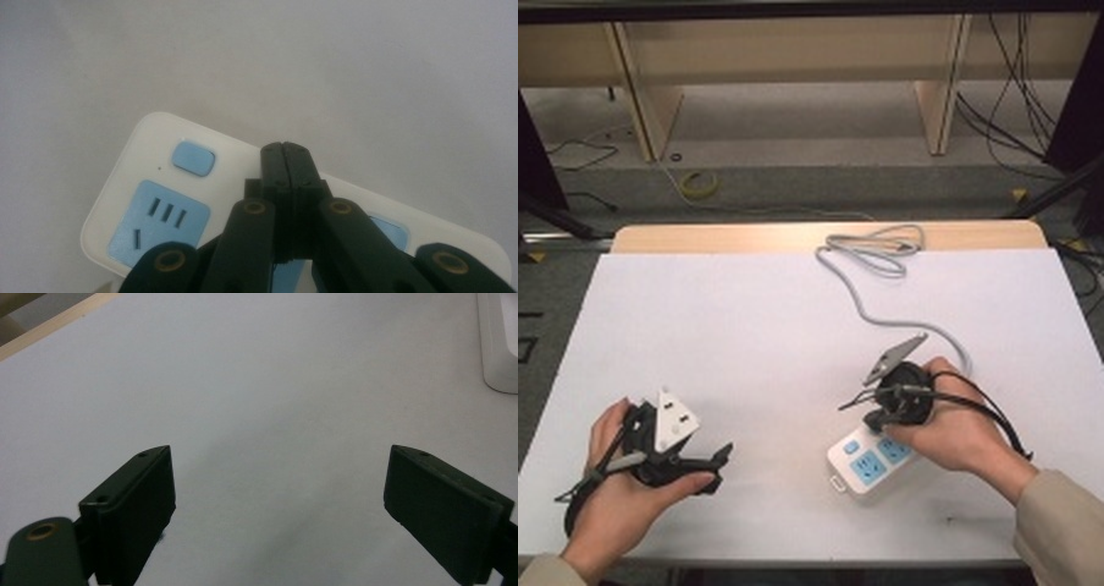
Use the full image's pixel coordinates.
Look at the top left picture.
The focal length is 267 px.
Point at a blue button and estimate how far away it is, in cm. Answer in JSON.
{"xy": [192, 157], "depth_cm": 11.6}
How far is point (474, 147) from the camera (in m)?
0.143
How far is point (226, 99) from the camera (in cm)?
15.5
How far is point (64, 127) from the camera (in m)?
0.154
